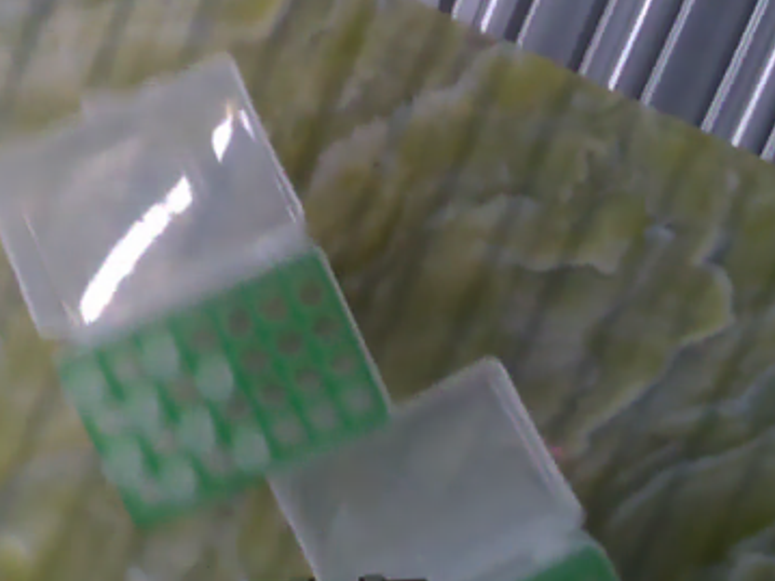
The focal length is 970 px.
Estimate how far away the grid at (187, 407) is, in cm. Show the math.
True size ≈ 11.8 cm
Edge pixels: (97, 447), (354, 335)
Size in the image = sqrt((354 - 97)^2 + (447 - 335)^2) = 280 px
Depth = focal length * true size / size in the image = 970 * 11.8 / 280 = 40.9 cm
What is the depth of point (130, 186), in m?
0.53
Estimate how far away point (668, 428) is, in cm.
57.5
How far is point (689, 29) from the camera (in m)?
0.55
